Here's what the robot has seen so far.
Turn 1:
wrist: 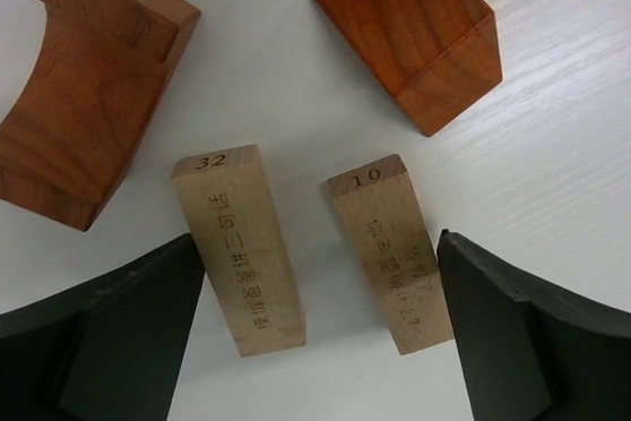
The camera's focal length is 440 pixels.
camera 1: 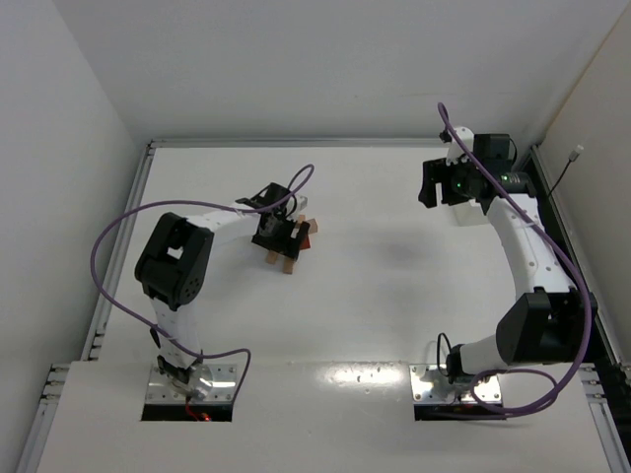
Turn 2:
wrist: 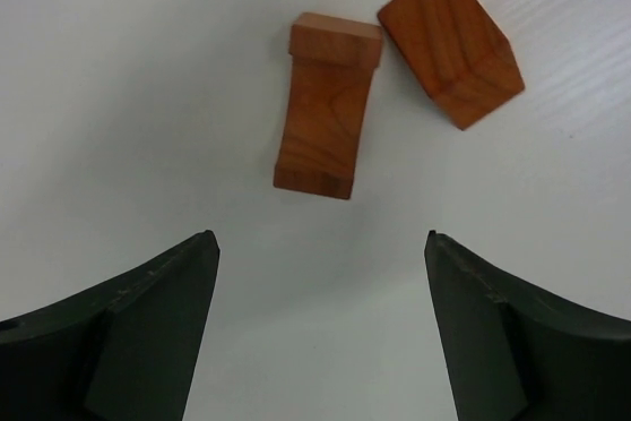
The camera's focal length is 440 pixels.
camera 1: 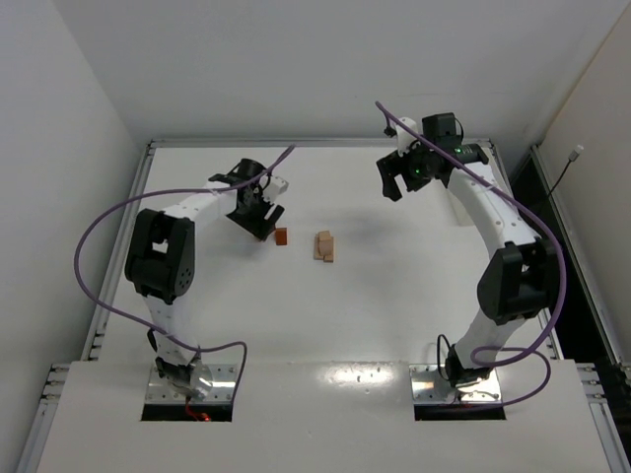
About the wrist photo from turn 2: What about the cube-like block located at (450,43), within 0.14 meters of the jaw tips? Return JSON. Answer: {"answer": true}
